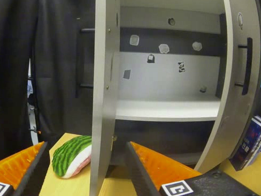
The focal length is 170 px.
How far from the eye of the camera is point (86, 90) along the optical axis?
839 mm

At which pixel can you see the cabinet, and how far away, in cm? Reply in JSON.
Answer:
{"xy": [169, 109], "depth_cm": 58.4}

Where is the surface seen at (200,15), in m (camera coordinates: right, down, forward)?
(0.346, -0.392, 0.650)

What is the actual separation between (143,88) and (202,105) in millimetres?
282

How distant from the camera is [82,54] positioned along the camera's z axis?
2.519 feet

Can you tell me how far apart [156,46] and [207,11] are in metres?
0.31

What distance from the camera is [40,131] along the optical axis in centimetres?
87.6

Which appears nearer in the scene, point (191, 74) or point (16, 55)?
point (16, 55)

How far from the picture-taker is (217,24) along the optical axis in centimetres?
66.1

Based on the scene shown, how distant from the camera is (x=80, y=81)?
2.684 feet

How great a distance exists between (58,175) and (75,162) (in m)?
0.10

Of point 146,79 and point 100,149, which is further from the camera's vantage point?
point 146,79

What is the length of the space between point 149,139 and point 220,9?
69.0 cm

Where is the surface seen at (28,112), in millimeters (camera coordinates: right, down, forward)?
(-513, 105, 766)

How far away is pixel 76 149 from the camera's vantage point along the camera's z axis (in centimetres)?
66.4

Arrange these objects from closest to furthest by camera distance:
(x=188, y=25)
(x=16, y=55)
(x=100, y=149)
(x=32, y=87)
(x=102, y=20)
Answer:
(x=102, y=20) < (x=100, y=149) < (x=16, y=55) < (x=188, y=25) < (x=32, y=87)

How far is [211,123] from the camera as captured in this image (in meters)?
0.73

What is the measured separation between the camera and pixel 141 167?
113 mm
